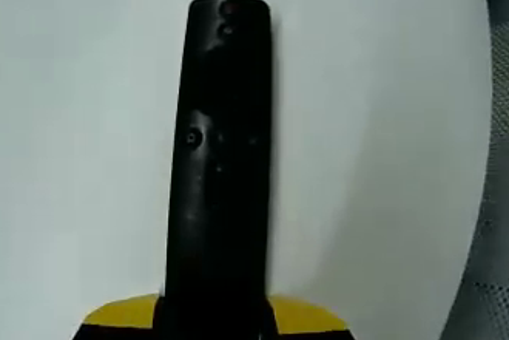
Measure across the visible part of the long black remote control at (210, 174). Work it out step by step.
Physical span ≈ 3.6 cm
Endpoints: (172, 173), (269, 178)
Span in pixels = √((269 − 172)² + (178 − 173)²) = 97 px
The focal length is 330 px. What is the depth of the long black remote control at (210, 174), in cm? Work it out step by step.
Distance from the camera = focal length × physical span ÷ span in pixels = 330 × 3.6 ÷ 97 = 12.2 cm
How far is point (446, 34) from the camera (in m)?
0.15
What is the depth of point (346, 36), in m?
0.15
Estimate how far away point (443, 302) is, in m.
0.12
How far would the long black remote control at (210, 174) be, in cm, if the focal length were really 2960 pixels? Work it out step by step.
Distance from the camera = focal length × physical span ÷ span in pixels = 2960 × 3.6 ÷ 97 = 109.9 cm
